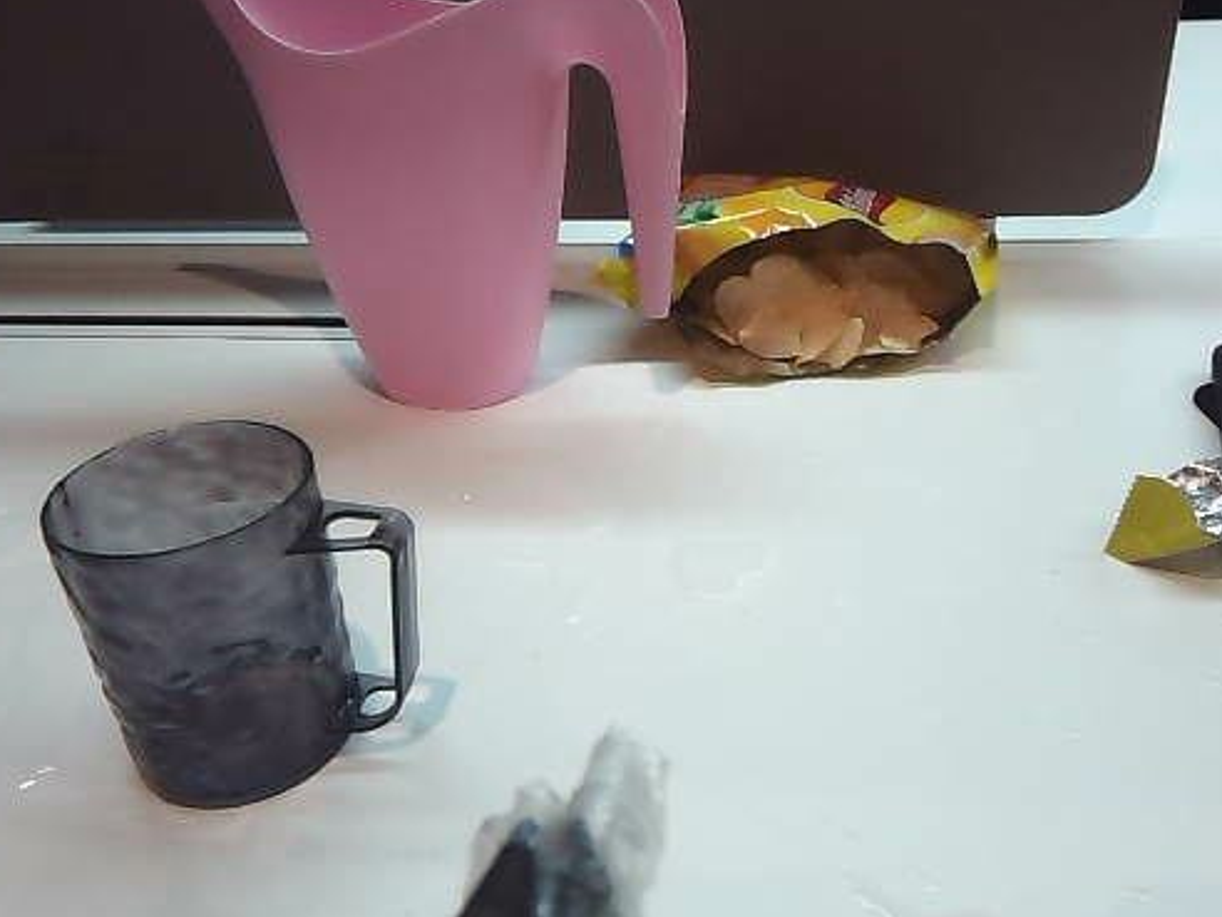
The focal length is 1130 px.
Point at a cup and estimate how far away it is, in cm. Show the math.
Position in the image: (172, 518)
Edge pixels: (185, 426), (320, 765)
Size in the image = √((320 − 185)² + (765 − 426)²) = 365 px
True size ≈ 11.7 cm
Depth = focal length × true size / size in the image = 1130 × 11.7 / 365 = 36.2 cm
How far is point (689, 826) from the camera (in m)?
0.34
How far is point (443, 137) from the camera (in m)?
0.49
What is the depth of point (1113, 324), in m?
0.63
